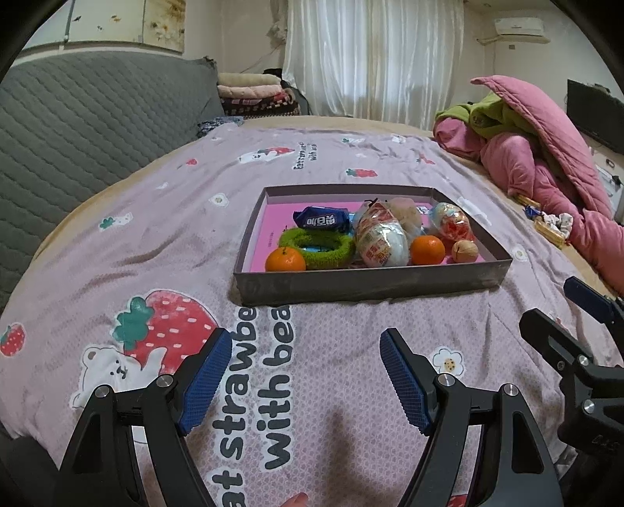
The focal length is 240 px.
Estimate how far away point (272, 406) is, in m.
0.145
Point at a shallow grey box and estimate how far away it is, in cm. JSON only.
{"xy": [410, 280], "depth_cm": 20.8}
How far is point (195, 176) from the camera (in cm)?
48.2
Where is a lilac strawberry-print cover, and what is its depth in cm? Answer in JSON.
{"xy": [306, 412], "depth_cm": 14.2}
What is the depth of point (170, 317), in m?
0.191
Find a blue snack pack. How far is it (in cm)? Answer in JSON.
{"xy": [315, 217], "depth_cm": 27.0}
